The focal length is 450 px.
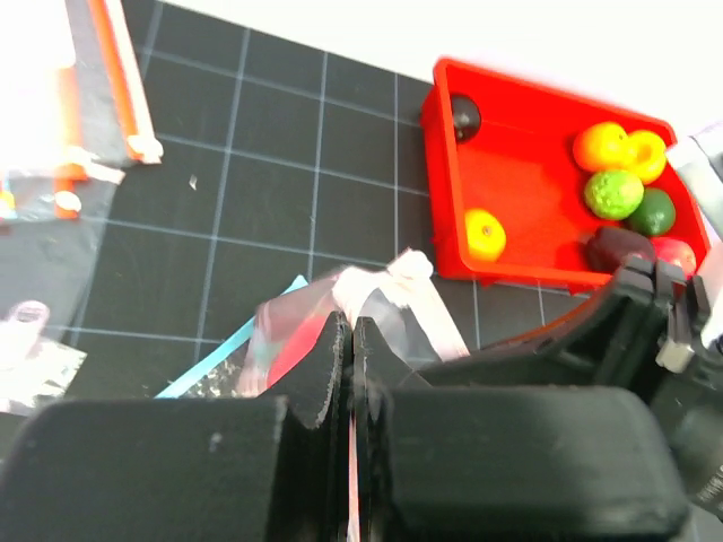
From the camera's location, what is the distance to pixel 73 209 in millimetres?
412

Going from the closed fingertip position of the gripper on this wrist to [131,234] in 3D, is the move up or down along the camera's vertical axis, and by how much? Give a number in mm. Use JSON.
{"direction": "up", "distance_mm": 56}

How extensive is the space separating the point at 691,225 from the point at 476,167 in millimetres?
339

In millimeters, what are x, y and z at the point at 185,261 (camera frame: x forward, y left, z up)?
(443, 177, 12)

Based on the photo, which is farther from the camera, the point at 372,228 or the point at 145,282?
the point at 372,228

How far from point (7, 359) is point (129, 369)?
9.0 cm

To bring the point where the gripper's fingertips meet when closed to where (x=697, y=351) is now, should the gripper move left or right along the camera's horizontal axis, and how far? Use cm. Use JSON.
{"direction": "right", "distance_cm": 11.0}

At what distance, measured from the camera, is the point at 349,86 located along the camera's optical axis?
59.3 centimetres

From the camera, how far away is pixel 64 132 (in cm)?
42.9

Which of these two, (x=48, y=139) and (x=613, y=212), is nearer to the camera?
(x=48, y=139)

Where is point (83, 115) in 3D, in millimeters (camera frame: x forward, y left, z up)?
(442, 281, 159)

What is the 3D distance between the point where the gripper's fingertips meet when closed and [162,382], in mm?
318

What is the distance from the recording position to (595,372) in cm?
16.9

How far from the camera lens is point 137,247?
16.91 inches

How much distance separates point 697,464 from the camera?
15.0 centimetres

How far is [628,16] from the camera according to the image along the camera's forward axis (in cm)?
57.4

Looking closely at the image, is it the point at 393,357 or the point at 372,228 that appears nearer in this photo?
the point at 393,357

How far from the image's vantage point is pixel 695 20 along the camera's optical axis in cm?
58.0

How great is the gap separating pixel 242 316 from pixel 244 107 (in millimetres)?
253

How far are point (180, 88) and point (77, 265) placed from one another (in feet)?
0.764

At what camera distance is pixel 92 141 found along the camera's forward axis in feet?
1.437

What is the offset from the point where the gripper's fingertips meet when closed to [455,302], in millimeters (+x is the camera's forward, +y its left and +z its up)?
(393, -117, -17)

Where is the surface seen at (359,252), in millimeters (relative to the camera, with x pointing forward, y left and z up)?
(516, 3, 24)

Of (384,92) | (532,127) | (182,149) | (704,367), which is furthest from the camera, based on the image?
(532,127)

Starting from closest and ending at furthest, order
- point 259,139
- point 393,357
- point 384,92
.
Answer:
1. point 393,357
2. point 259,139
3. point 384,92

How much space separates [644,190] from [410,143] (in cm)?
38.1

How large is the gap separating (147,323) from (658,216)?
691mm
